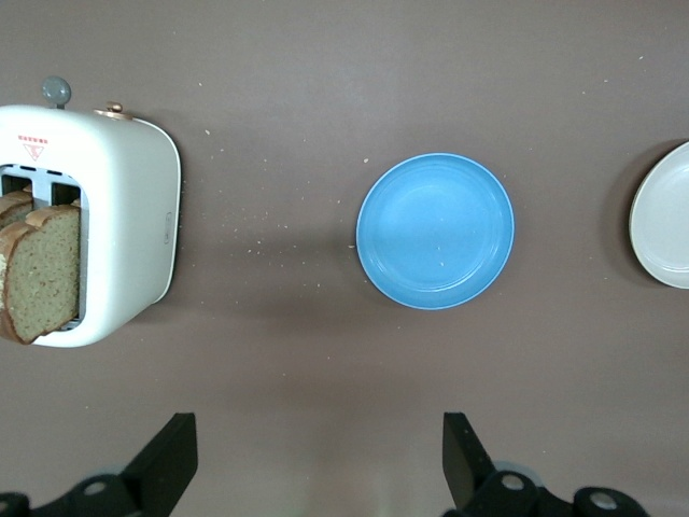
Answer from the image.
<question>Using the camera on the wrist, should the hand be nudged up or down to point right at the bread slice at pixel x=39, y=247?</question>
<answer>up</answer>
<question>What's the planar correction from the current tool axis to the toaster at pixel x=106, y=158? A rough figure will do.</question>
<answer>left by 20 centimetres and up by 14 centimetres</answer>
<question>how far left right up down to get on the blue plate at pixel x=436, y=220
A rough figure will do.</question>
<answer>right by 12 centimetres and up by 8 centimetres</answer>
